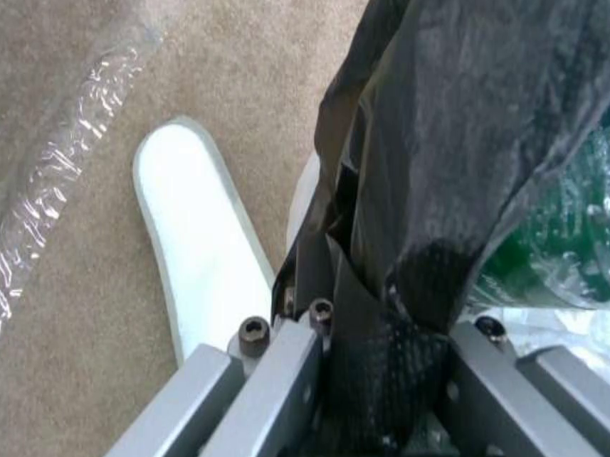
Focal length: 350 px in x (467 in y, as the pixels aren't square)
The surface at <429, 296> vs the surface at <68, 396>: is the first one farther from the camera?
no
What's the range from the camera to the surface at <113, 271>?
33.9 cm
Please identify which of the surface at <171, 318> and the surface at <453, 125> is nearest the camera.
the surface at <453, 125>
Could you estimate how far the surface at <144, 312> is from the camera?
34.4 cm
Next, the distance between the surface at <429, 296> and the surface at <71, 416>.
34.4 cm
distance camera the surface at <71, 416>
30.5 cm
How far apart, point to point, are the surface at <144, 312> and the surface at <453, 125>?
34.4 cm
